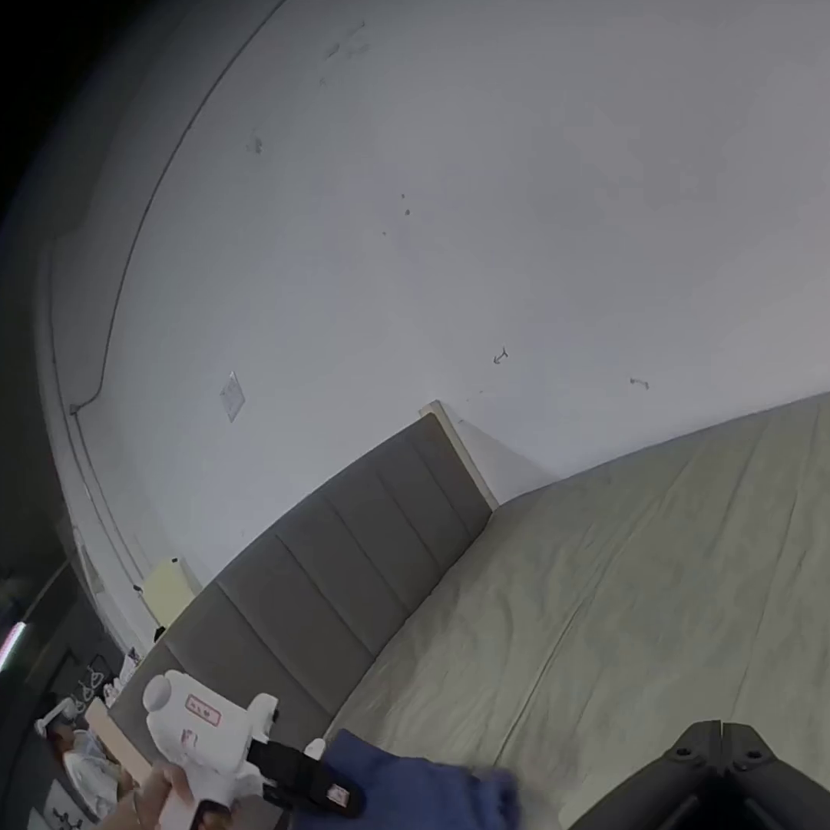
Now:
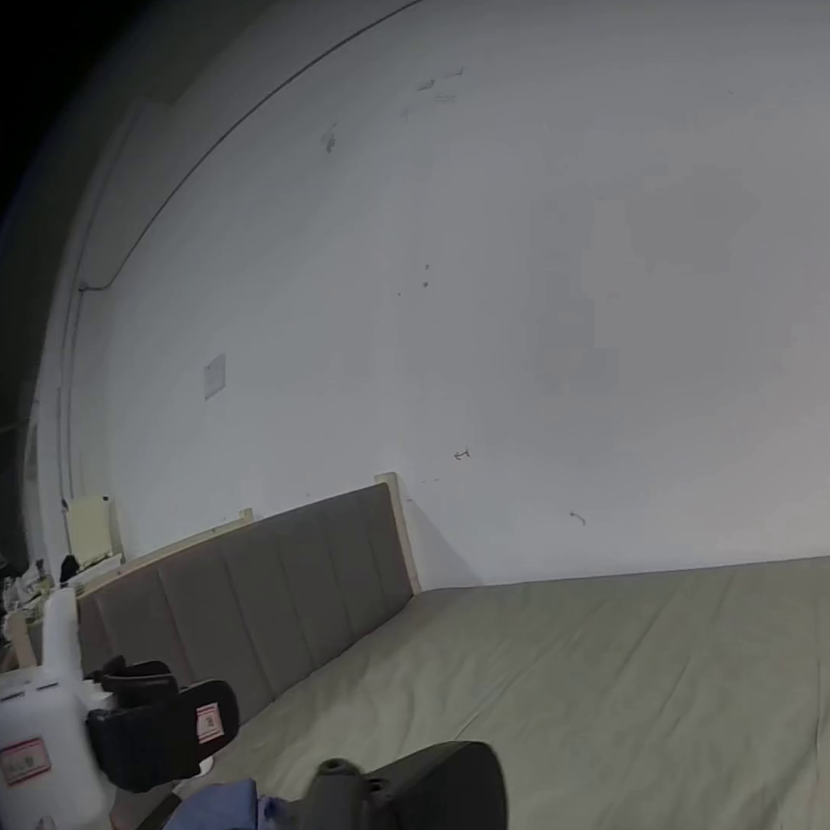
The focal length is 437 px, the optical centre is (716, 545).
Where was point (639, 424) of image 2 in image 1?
[680, 268]
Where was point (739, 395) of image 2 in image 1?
[781, 213]
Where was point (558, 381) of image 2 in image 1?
[580, 250]
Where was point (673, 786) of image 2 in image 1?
[815, 635]
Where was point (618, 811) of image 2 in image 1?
[757, 675]
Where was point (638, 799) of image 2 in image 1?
[777, 657]
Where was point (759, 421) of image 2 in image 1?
[810, 236]
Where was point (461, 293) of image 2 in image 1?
[448, 204]
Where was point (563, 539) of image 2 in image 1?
[630, 409]
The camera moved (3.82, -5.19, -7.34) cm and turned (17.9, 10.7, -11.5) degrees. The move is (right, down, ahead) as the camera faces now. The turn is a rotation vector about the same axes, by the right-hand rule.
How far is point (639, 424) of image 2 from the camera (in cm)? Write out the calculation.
Same point in image 1: (680, 268)
Lens distortion: too large to triangulate
Estimated depth ≈ 111.1 cm
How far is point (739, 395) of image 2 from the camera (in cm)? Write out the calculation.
Same point in image 1: (781, 213)
Lens distortion: too large to triangulate
Estimated depth ≈ 109.9 cm
